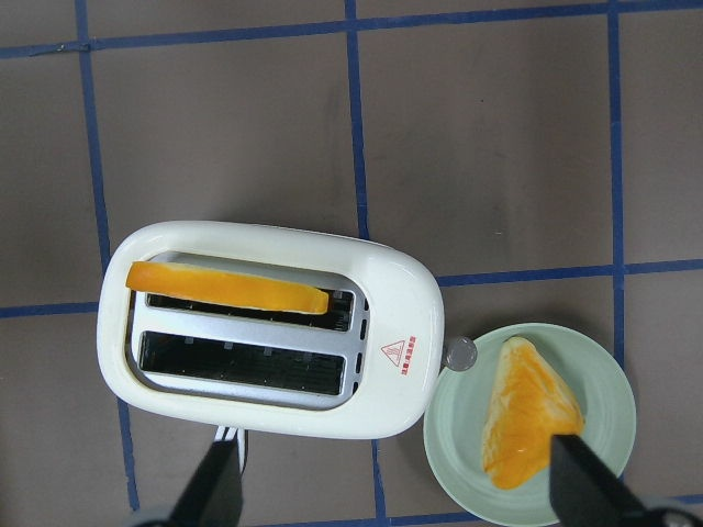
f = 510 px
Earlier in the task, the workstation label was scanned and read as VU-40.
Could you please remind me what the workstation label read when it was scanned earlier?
The workstation label read VU-40.

Depth check: which is nearer the camera, the surface at (621, 491) or the surface at (316, 198)?
the surface at (621, 491)

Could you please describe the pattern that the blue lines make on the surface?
The blue lines cross each other to form a grid of rectangles.

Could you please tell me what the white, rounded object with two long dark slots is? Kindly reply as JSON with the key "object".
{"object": "toaster"}

Determine whether the green plate at pixel (439, 439) or the toaster at pixel (399, 293) is closer to the camera.
the toaster

What's the camera depth reading for the surface at (15, 441)?
0.504m

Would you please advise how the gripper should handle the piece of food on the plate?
Grip it gently by its sides and lift it straight up so that it isn't squashed and the plate isn't tipped.

